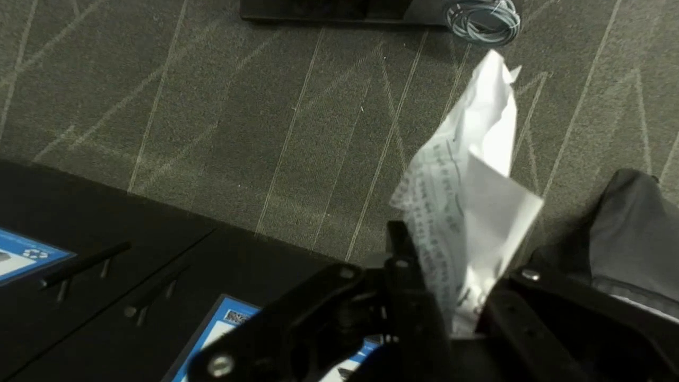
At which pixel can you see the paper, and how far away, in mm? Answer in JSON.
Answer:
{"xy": [461, 206], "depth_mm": 125}

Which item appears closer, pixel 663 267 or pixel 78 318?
pixel 78 318

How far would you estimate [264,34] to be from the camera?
892 mm

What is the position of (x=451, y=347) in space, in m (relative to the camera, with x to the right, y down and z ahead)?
(0.025, 0.035, 0.089)

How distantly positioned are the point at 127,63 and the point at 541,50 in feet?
3.183

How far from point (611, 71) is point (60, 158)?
132.1 cm

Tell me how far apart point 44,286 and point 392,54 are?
2.592 ft

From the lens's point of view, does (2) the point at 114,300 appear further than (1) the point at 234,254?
No

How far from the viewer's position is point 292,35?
0.895 metres

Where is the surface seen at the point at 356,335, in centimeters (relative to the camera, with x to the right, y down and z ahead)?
(0.5, 4.4, 12.2)

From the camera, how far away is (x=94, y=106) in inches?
35.00

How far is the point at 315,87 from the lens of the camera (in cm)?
90.9

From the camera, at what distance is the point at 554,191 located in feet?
3.182

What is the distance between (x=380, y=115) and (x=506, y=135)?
806 mm

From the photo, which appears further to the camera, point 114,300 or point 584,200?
point 584,200

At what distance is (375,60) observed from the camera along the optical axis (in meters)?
0.910

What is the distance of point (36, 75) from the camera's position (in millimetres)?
878

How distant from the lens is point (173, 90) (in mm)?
894
